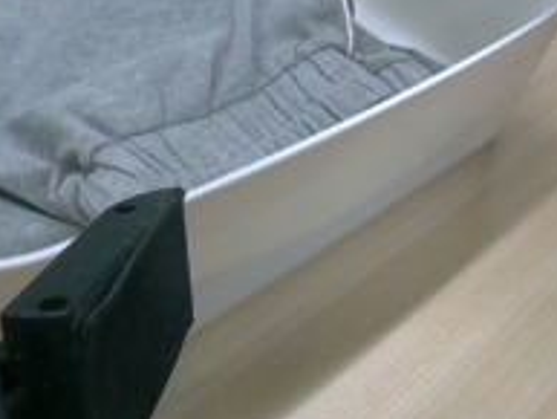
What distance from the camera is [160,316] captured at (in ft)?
0.295

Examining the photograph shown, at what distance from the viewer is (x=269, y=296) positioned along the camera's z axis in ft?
0.800

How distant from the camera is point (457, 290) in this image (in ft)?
0.828

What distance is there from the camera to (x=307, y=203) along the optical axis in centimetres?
20.0

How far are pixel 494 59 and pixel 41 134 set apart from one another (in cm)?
16.3

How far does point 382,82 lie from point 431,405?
0.135 meters

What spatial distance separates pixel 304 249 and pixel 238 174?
0.283 feet

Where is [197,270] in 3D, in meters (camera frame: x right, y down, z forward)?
(-0.023, 0.017, 0.187)

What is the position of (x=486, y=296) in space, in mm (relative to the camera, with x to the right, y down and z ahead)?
(86, 36, 252)

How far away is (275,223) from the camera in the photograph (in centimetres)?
19.6

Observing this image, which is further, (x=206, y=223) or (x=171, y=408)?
(x=171, y=408)

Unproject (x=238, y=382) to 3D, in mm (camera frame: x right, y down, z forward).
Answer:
(-13, 59, 222)

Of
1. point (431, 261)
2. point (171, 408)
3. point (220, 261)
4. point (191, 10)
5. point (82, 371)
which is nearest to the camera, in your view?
point (82, 371)

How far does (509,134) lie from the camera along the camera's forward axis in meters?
0.314

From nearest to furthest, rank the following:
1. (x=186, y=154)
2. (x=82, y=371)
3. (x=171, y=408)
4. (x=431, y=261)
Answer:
(x=82, y=371)
(x=171, y=408)
(x=186, y=154)
(x=431, y=261)

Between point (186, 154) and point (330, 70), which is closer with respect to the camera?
point (186, 154)

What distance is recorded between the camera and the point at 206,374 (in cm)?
22.3

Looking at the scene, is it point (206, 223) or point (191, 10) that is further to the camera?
point (191, 10)

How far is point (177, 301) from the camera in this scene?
3.75 inches

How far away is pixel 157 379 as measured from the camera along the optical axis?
0.291ft

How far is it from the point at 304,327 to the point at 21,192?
113 millimetres

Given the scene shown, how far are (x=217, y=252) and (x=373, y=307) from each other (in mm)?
84

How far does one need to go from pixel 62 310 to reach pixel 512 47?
0.609 feet
